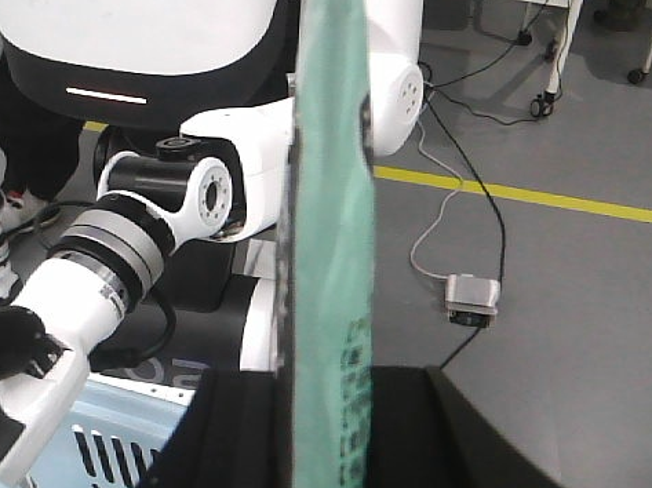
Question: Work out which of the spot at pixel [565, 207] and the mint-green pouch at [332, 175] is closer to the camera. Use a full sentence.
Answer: Looking at the spot at pixel [565, 207] and the mint-green pouch at [332, 175], what sits nearer the lens is the mint-green pouch at [332, 175].

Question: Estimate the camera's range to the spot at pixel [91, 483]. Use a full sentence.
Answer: The spot at pixel [91, 483] is at a depth of 0.476 metres.

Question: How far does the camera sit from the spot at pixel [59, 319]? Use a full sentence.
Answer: Measured from the camera, the spot at pixel [59, 319] is 0.370 metres away.

